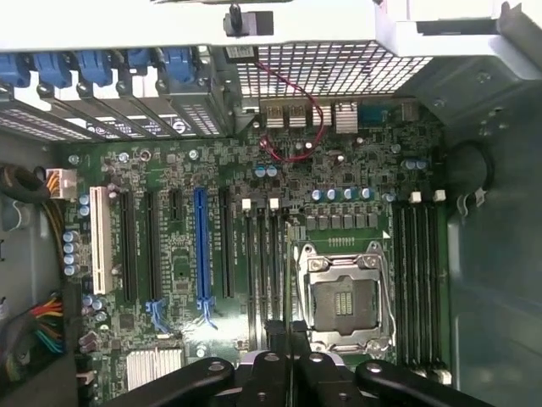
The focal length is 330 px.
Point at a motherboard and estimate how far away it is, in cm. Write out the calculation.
Pixel: (201, 241)
Opposite edges: (66, 275), (445, 234)
Span in the image = sqrt((445 - 66)**2 + (275 - 234)**2) = 381 px
Real span ~ 31.6 cm
Depth = focal length * real span / span in the image = 330 * 31.6 / 381 = 27.4 cm
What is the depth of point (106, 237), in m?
0.268
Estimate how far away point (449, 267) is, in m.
0.284
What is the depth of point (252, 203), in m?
0.276
